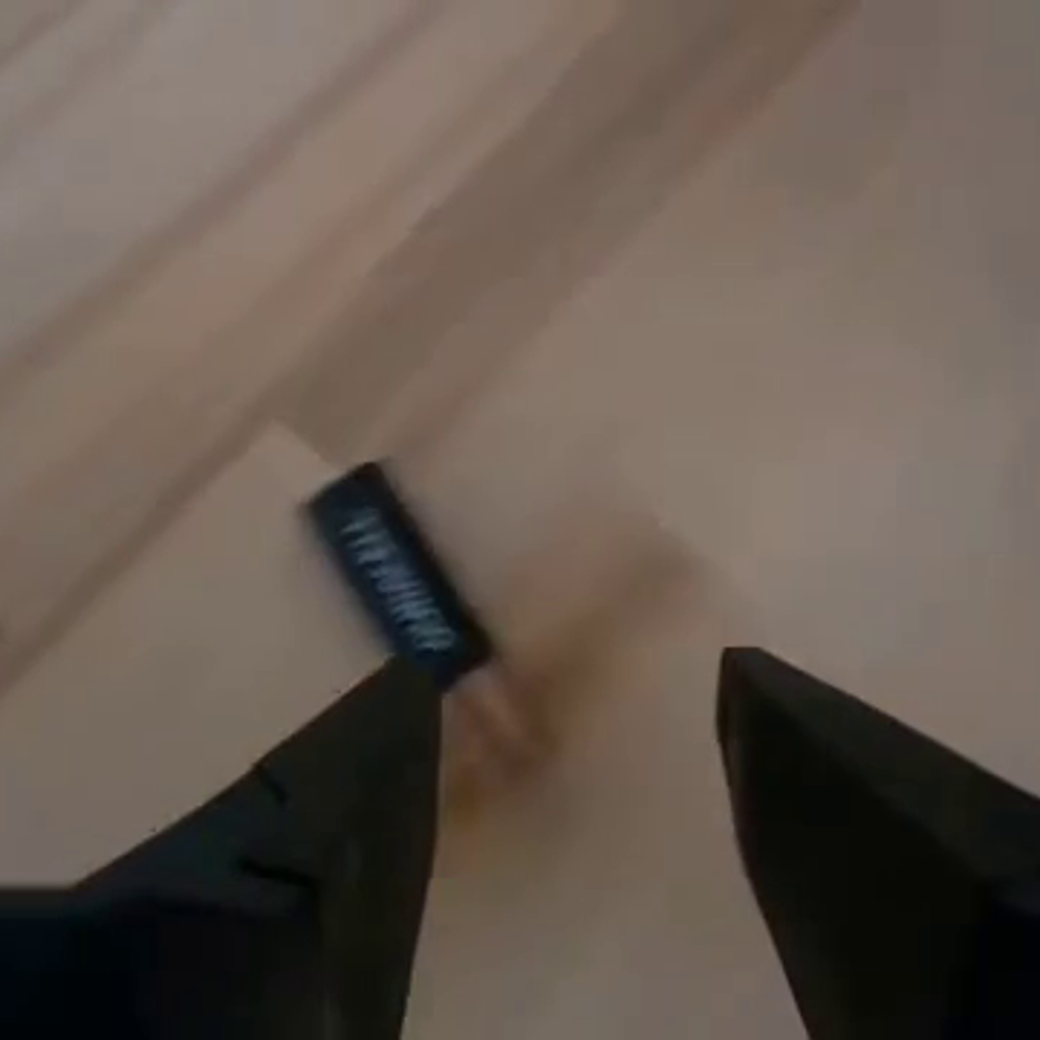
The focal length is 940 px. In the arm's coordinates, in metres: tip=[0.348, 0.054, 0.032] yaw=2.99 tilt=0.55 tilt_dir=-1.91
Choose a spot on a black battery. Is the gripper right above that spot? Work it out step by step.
Black battery: pixel (397, 573)
Where the gripper would land: (534, 694)
Error right in the image ~ -0.020 m
Error up in the image ~ 0.016 m
Image right, in the arm's axes = (cos(yaw), sin(yaw)) = (cos(2.99), sin(2.99)) = (-0.989, 0.151)
Image up, in the arm's axes = (-sin(yaw), cos(yaw)) = (-0.151, -0.989)
Move = error right * image right + error up * image up = -0.020 * (-0.989, 0.151) + 0.016 * (-0.151, -0.989) = (0.017, -0.019) m
Target = tip + move = (0.348, 0.054) + (0.017, -0.019) = (0.365, 0.035) m
Length of the move = sqrt(0.017**2 + (-0.019)**2) = 0.025 m
Lined up (within 0.02 m)? 0.025 >= 0.02, so no
